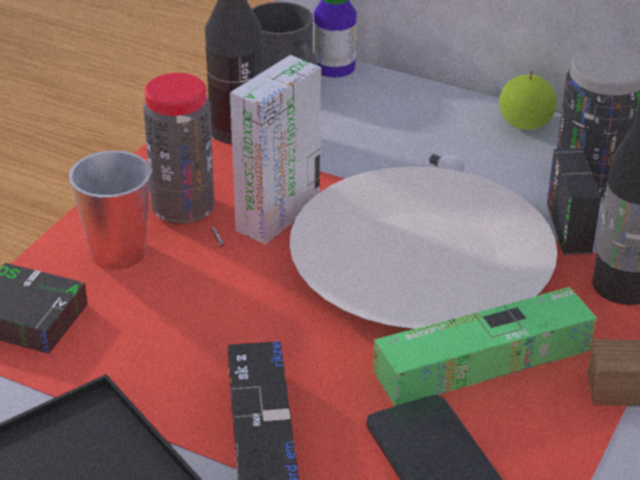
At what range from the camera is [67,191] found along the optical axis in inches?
107.34

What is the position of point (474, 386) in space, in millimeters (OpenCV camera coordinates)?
(134, 127, 1203)

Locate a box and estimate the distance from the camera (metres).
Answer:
[276,147], 1.310 metres

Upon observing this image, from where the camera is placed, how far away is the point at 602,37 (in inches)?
58.66

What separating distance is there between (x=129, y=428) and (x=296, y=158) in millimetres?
333

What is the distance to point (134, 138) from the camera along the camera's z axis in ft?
9.44

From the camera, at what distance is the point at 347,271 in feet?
4.33

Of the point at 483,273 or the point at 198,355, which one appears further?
the point at 483,273

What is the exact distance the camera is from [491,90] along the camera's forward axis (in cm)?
159.4

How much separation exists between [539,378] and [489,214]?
0.23m

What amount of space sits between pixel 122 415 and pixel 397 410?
23.2cm

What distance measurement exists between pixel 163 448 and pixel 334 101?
56.8 centimetres

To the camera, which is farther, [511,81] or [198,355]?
[511,81]

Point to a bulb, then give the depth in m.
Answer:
(447, 162), 1.442 m

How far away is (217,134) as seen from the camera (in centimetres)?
150.3

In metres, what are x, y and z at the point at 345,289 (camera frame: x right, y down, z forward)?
(0.024, 0.046, 1.290)

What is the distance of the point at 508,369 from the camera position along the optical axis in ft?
3.97

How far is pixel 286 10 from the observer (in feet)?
5.23
